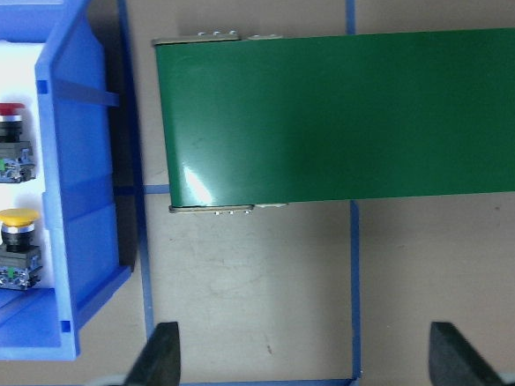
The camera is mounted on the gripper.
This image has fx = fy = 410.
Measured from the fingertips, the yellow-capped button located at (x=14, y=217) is 36 centimeters away.
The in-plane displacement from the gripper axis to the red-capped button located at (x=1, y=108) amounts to 27 centimeters left and 10 centimeters up.
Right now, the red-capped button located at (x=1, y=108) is 37 centimeters from the gripper tips.
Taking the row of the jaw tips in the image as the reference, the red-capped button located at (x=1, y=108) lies above it.
